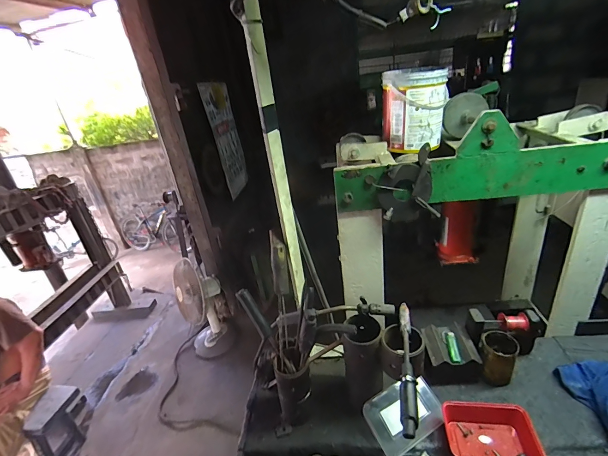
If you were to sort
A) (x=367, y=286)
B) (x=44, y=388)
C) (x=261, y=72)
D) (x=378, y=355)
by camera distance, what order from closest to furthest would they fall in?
(x=261, y=72) < (x=378, y=355) < (x=367, y=286) < (x=44, y=388)

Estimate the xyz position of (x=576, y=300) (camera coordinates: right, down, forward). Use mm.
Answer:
(871, 232, 975)

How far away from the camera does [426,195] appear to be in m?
0.821

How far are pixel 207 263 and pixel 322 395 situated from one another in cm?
165.6

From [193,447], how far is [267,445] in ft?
4.013

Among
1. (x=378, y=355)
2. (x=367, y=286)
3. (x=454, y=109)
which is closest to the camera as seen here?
(x=378, y=355)

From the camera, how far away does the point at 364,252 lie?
96.0 centimetres

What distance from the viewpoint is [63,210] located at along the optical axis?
239.2 centimetres

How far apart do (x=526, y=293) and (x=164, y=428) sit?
1.961 meters

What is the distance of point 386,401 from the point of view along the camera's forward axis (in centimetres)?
75.4

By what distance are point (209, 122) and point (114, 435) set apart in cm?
207.3

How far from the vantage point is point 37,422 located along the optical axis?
169.8cm

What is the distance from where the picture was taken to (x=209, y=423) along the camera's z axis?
1774 millimetres

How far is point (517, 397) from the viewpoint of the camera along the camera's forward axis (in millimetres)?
759

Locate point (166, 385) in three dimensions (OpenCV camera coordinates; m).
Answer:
(-0.851, 0.978, 2.003)

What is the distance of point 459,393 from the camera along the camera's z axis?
789 mm

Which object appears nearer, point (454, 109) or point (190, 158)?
point (454, 109)

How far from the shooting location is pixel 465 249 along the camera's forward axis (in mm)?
1053

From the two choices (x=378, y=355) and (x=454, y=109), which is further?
(x=454, y=109)

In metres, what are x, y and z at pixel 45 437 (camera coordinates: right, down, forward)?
(-1.421, 1.152, 1.807)

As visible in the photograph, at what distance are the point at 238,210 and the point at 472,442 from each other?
2.168 meters

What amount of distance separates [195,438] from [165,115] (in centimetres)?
176.6

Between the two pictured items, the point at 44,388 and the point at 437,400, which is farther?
the point at 44,388
